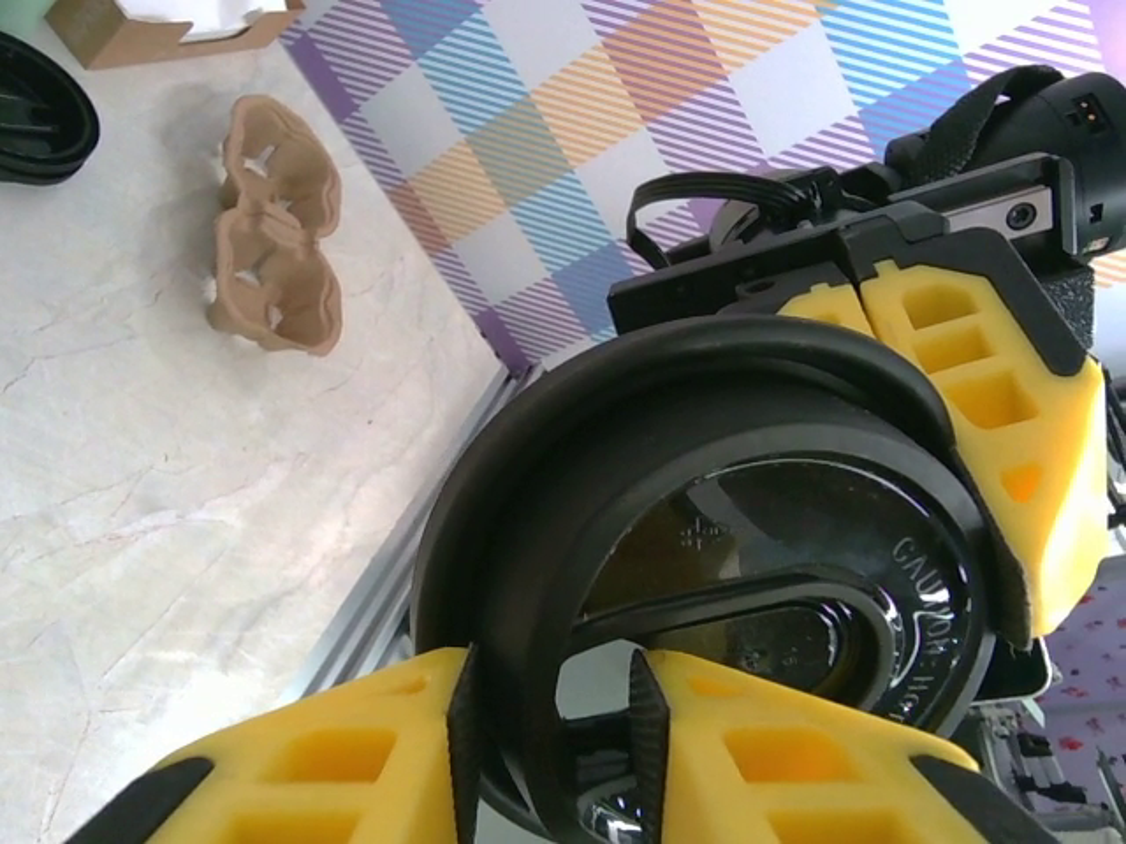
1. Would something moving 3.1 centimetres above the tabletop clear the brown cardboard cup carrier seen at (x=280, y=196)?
No
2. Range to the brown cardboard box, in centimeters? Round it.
About 46 centimetres
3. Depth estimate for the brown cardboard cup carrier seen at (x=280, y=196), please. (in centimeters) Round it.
About 59 centimetres
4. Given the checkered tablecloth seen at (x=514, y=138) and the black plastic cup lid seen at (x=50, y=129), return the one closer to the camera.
The black plastic cup lid
